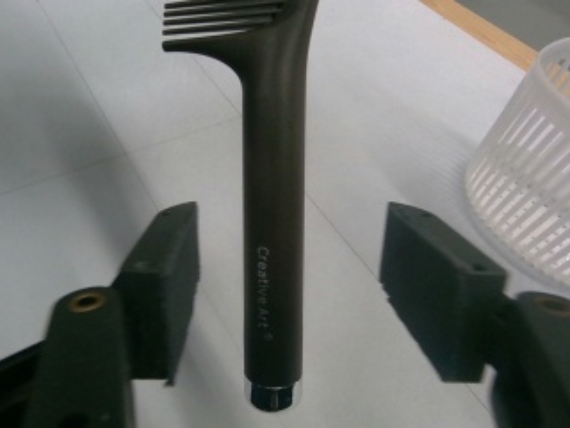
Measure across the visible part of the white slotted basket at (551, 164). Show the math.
Physical size ~ 13.7 cm
Edges: (550, 45), (550, 277)
Apparent size = 277 - 45 = 232 px
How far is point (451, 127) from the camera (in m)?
0.32
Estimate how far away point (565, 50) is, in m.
0.23
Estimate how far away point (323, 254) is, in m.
0.23
